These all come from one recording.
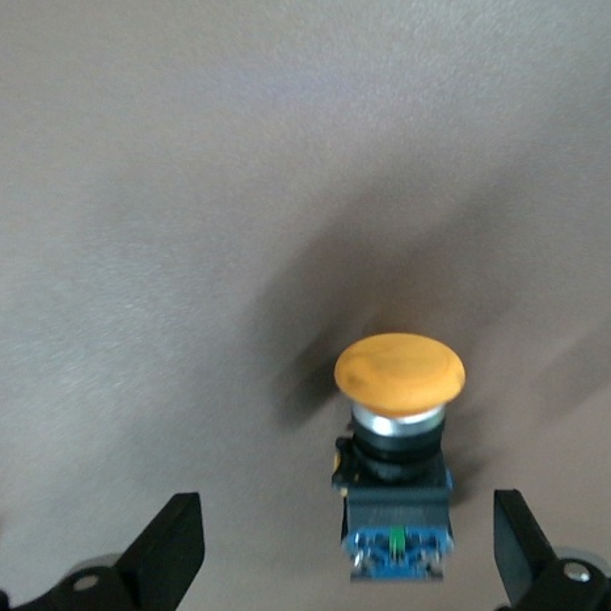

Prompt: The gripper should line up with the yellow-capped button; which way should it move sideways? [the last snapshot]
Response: right

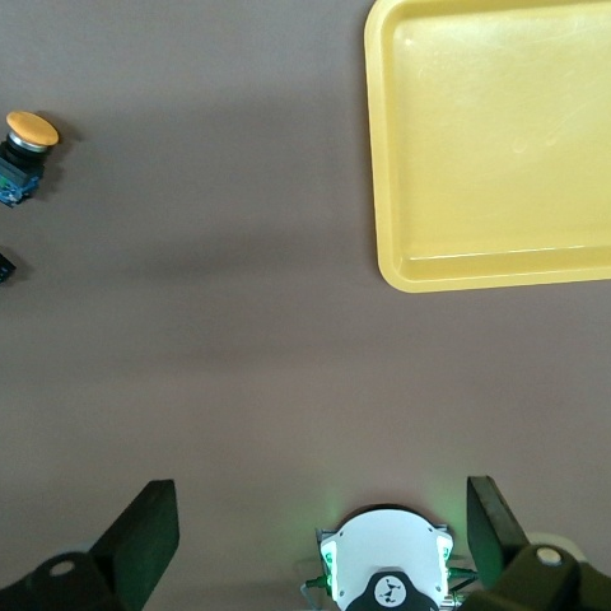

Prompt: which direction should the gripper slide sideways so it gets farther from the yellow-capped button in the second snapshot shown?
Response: right

